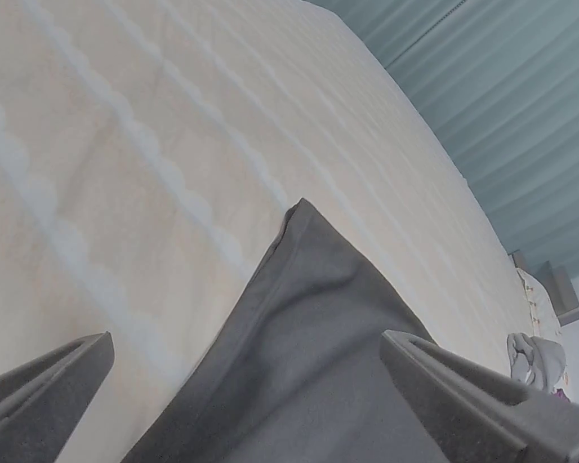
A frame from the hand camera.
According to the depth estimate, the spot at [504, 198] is 56.3 in from the camera.
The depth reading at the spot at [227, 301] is 6.6 in.
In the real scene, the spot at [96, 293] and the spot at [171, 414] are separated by 2.6 in, point to point.
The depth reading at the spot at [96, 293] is 4.6 in.
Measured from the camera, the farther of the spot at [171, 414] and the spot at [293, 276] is the spot at [293, 276].
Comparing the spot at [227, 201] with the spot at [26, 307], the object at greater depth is the spot at [227, 201].
